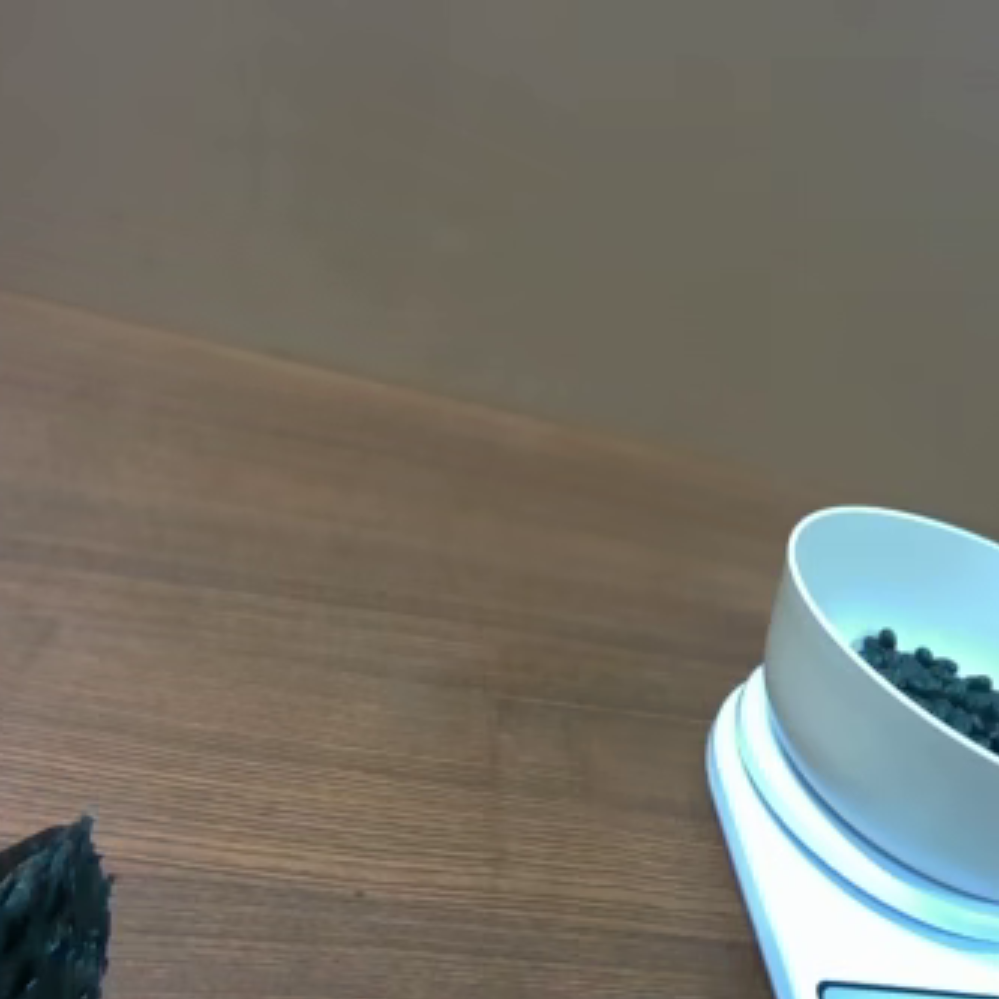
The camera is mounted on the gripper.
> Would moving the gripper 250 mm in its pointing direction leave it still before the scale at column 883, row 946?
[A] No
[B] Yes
A
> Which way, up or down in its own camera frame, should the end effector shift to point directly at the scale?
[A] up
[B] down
B
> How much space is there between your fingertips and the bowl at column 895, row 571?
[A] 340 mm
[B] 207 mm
A
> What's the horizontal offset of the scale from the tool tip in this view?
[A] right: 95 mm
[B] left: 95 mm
A
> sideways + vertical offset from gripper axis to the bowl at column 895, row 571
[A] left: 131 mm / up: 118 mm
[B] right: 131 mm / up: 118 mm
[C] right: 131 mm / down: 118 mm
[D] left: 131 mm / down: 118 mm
C
